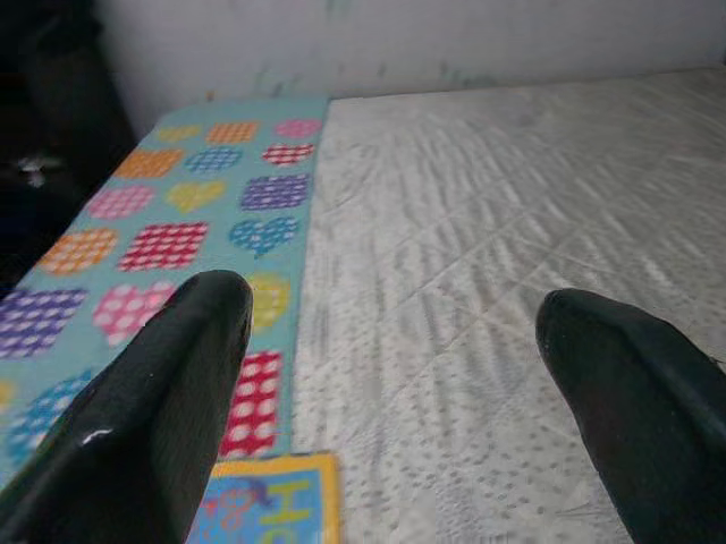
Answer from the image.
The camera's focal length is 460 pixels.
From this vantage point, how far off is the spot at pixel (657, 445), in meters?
0.067
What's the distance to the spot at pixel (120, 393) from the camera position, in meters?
0.061
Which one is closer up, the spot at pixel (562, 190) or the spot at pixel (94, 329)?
spot at pixel (94, 329)
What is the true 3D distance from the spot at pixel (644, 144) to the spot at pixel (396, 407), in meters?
0.881
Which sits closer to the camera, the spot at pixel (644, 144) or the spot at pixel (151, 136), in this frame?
spot at pixel (644, 144)
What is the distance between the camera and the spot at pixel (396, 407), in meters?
0.522
